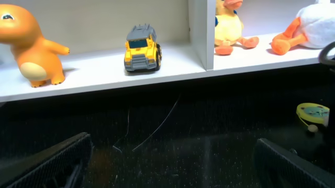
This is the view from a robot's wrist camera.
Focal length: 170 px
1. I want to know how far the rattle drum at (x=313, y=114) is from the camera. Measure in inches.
Approximately 11.4 in.
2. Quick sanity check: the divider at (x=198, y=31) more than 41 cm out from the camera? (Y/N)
N.
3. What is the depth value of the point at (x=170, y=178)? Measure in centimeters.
23.6 cm from the camera.
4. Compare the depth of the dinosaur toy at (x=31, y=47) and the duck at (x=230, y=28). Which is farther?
That's the duck.
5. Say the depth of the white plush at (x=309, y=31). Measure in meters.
0.288 m, roughly.
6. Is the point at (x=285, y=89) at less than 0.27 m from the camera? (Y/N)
N.
